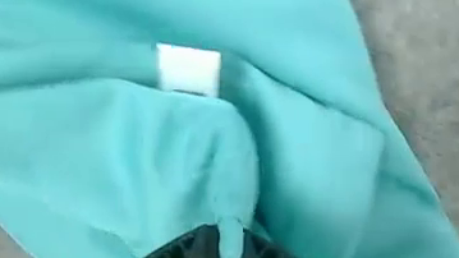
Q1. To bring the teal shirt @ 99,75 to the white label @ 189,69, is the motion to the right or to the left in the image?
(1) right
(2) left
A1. (1) right

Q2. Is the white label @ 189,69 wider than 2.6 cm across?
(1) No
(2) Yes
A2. (1) No

